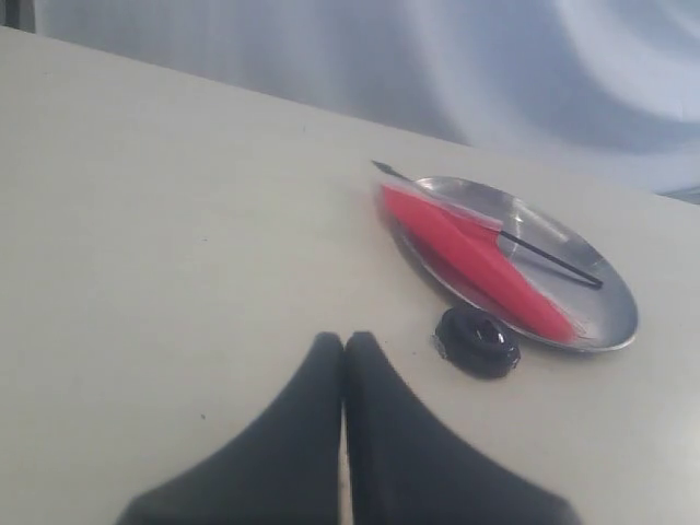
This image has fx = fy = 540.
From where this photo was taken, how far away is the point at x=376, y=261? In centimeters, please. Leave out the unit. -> 46.5
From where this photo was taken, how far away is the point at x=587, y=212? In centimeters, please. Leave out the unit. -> 74.9
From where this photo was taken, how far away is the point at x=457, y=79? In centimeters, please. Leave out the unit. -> 115.8
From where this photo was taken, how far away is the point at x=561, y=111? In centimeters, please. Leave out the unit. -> 129.8
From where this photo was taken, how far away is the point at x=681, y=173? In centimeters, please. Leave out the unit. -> 158.5
